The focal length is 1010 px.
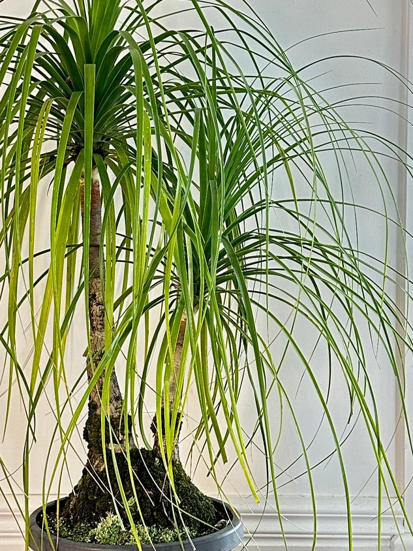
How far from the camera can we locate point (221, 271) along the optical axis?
154 cm

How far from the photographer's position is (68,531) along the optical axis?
1500mm

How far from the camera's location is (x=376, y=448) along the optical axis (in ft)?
4.39

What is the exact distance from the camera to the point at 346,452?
2046mm

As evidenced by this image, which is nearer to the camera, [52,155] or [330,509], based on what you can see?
[52,155]

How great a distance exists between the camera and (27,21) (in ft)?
4.16

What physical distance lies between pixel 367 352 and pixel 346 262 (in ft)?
1.05

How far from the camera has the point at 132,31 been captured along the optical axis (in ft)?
4.21

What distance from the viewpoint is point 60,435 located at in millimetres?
2033

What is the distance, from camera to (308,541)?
81.1 inches

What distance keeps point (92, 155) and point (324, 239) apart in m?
0.81

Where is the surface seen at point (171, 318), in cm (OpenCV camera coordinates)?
(-5, 5, 128)

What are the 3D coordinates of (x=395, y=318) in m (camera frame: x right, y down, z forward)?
(0.37, 0.08, 2.04)

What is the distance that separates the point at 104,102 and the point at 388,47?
79 centimetres

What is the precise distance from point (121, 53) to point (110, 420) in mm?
545

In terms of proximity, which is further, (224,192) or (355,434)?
(355,434)

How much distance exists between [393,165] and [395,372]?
0.44 metres

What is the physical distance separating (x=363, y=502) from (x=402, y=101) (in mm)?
795

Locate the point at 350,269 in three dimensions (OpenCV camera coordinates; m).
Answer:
(0.28, -0.01, 1.99)

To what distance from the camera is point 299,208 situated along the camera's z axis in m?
2.00

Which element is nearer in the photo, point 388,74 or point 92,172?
point 92,172
